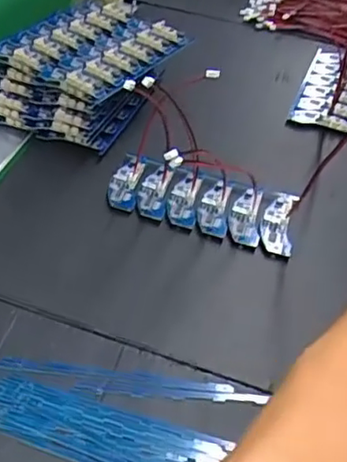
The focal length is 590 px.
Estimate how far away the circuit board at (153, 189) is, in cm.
51.5
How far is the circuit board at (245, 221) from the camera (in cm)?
49.9
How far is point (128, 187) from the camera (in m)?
0.52
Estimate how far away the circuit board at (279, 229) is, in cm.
49.1
